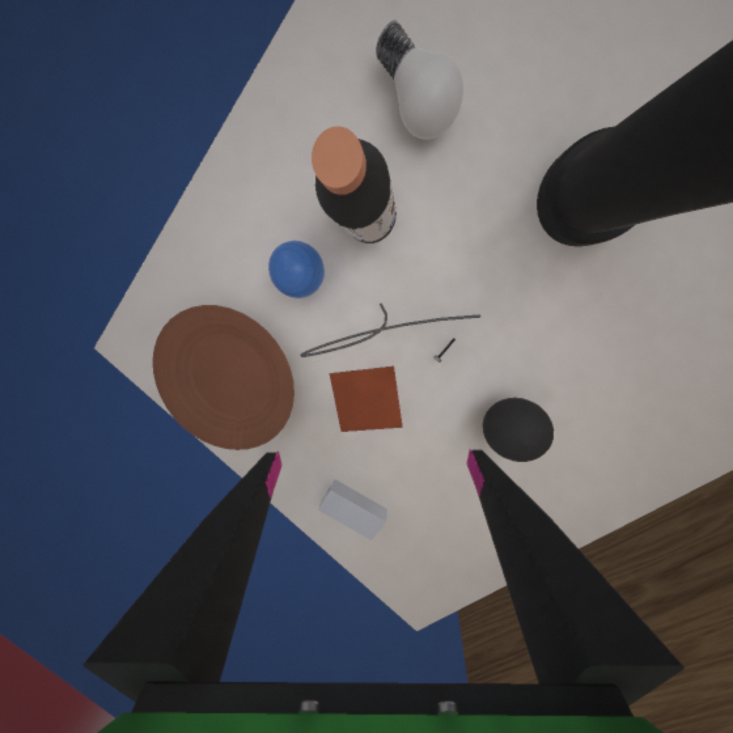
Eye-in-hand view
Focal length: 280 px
Q1. How far apart, point to point, are the bolt seen at (444, 351) and the block seen at (354, 509)?
[A] 5.7 inches [B] 3.5 inches [C] 9.5 inches
A1. C

Q2. How far apart, point to point, are pixel (494, 377) and the bottle seen at (354, 186)?
[A] 9.7 inches [B] 4.9 inches
A2. A

Q3. How far apart, point to point, are the ball seen at (517, 429) and the tile seen at (367, 399)?
[A] 13.0 inches [B] 6.5 inches
A3. B

Q4. How far apart, point to point, are pixel (20, 5) and the plate seen at (223, 377)?
[A] 77.4 inches [B] 39.7 inches [C] 150.8 inches [D] 20.4 inches
A4. A

Q5. How far apart, point to point, are pixel (566, 528) and pixel (314, 253)?
[A] 17.7 inches [B] 10.0 inches [C] 5.6 inches
A5. A

Q6. How far apart, point to point, are pixel (70, 85) and pixel (140, 118)?
[A] 6.0 inches [B] 12.7 inches
A6. B

Q7. The bottle seen at (354, 186) is how far from the camera?
[A] 4.4 inches [B] 6.7 inches [C] 1.9 inches [D] 2.9 inches
A7. B

Q8. Need the farther of the plate seen at (223, 377) and the ball seen at (517, 429) from the camera.
[A] the plate [B] the ball
A8. A

